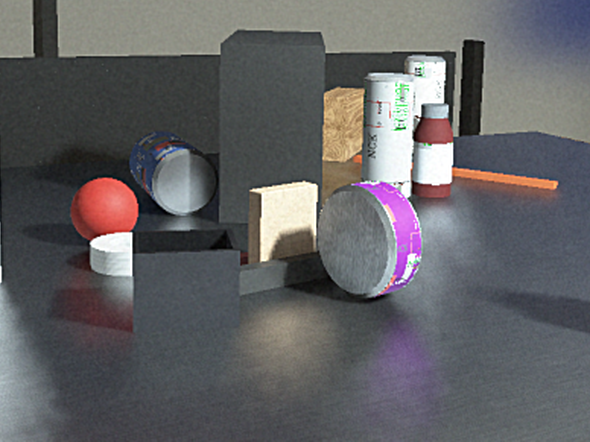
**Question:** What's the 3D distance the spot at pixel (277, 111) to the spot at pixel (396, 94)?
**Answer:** approx. 15.2 cm

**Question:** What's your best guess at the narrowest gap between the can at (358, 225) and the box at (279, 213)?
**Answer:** approx. 2.9 cm

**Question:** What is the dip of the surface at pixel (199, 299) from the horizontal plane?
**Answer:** approx. 90 deg

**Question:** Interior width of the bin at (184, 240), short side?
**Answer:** approx. 5.0 cm

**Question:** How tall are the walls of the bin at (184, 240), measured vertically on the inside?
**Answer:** approx. 5.0 cm

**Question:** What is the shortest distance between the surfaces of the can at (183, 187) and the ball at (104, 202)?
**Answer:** approx. 6.5 cm

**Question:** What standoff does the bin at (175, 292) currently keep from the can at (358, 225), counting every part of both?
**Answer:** approx. 7.2 cm

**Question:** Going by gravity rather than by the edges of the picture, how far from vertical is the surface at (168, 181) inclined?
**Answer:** approx. 0 deg

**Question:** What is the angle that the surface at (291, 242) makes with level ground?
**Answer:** approx. 90 deg

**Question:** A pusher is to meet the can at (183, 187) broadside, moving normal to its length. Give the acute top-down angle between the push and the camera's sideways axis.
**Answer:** approx. 20 deg

